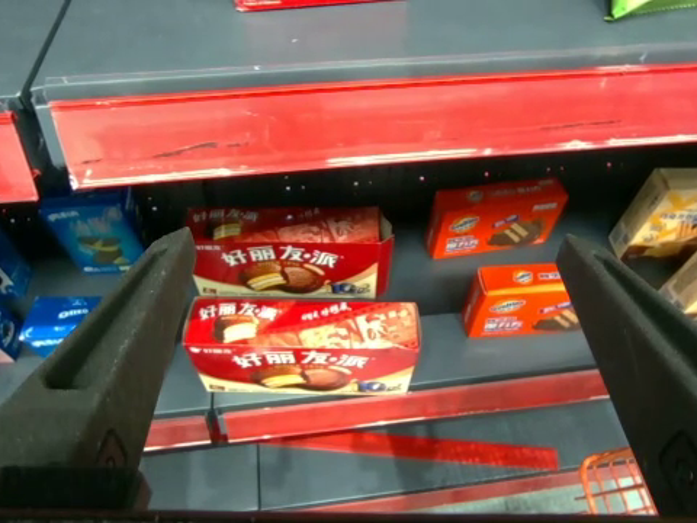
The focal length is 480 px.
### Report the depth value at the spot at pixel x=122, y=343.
81 mm

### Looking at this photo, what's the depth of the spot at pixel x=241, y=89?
231 mm

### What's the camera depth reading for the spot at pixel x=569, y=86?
250 mm

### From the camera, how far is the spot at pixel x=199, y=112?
233 mm

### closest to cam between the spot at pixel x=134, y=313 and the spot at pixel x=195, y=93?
the spot at pixel x=134, y=313

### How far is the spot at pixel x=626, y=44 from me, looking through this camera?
242 mm

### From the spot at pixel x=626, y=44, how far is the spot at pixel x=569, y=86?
33 mm

